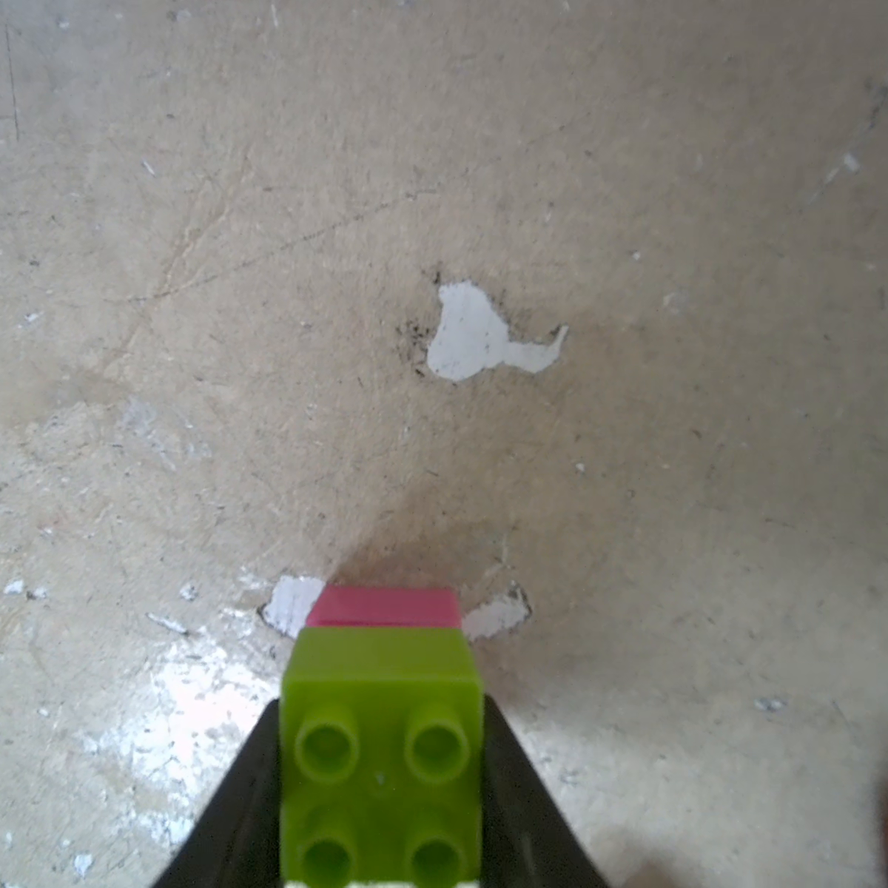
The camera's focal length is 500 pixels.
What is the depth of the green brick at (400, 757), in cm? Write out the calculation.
Real size ≈ 3.1 cm
Edges: (282, 757), (480, 757)
Apparent size = 480 - 282 = 198 px
Distance from the camera = focal length · real size / apparent size = 500 · 3.1 / 198 = 7.8 cm
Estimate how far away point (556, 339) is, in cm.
11.3
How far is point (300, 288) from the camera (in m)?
0.117
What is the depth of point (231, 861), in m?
0.060
